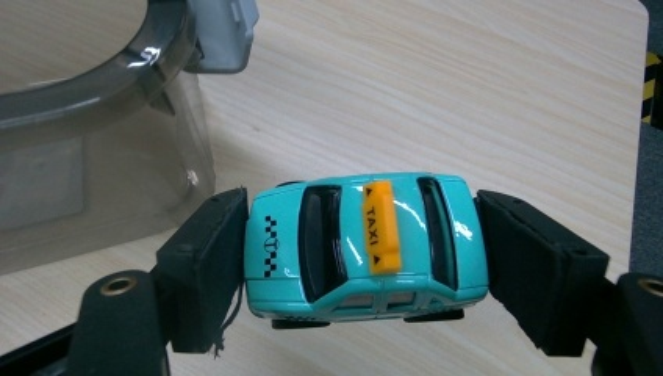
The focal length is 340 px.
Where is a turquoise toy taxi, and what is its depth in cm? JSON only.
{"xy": [363, 248], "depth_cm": 7.4}
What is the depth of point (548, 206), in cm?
22.3
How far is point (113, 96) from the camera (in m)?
0.084
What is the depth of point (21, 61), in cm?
24.4
